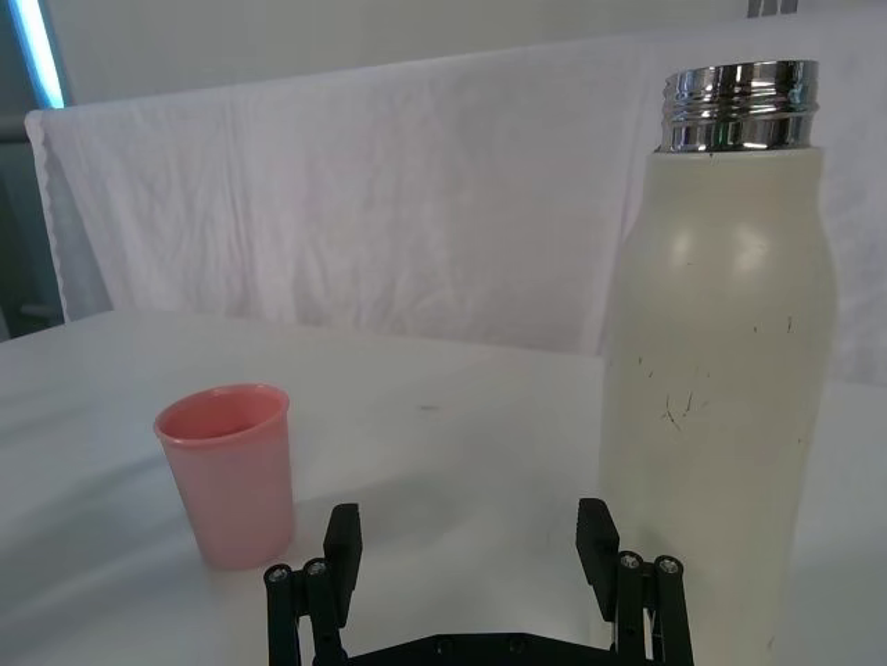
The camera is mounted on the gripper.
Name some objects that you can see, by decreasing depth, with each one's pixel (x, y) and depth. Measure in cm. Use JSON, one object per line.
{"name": "white cloth", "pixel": [492, 199], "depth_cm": 61.9}
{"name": "pink plastic cup", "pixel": [226, 450], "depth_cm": 26.3}
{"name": "cream metal bottle", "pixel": [719, 332], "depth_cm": 15.9}

